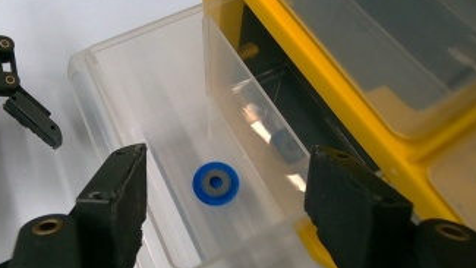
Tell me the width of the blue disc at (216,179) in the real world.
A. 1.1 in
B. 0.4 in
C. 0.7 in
A. 1.1 in
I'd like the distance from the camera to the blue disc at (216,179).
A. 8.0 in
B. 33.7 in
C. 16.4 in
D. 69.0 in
A. 8.0 in
